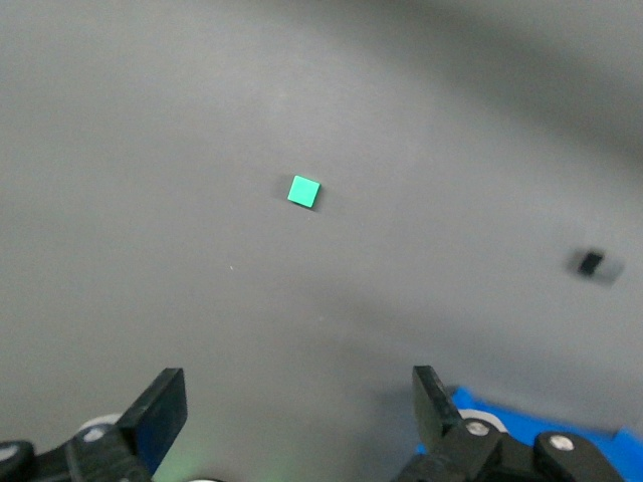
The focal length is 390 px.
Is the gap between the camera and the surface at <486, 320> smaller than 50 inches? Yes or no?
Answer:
Yes
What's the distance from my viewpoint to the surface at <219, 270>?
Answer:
About 23.8 inches
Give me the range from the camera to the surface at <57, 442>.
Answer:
About 26.6 inches
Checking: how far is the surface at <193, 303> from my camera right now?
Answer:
About 24.3 inches
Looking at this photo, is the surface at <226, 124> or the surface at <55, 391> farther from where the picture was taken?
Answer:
The surface at <55, 391>
